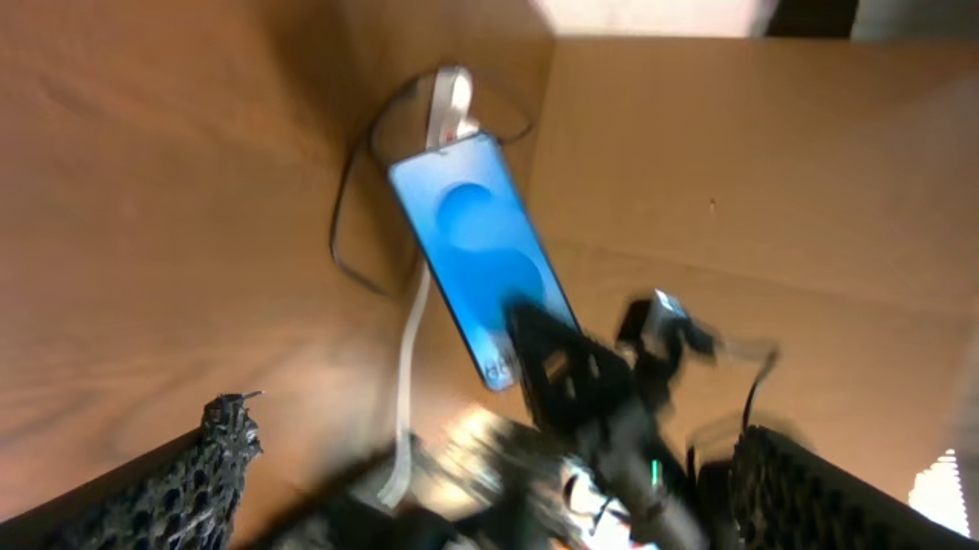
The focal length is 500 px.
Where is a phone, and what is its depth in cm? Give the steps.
Pixel: (453, 184)
Endpoints: (437, 281), (536, 236)
Size in the image = sqrt((536 - 437)^2 + (281 - 236)^2) = 109 px
Physical size ≈ 6.7 cm
Distance from the camera = focal length * physical size / size in the image = 500 * 6.7 / 109 = 30.7 cm
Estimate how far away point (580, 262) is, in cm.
100.4
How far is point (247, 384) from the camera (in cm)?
46.1
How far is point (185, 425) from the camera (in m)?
0.407
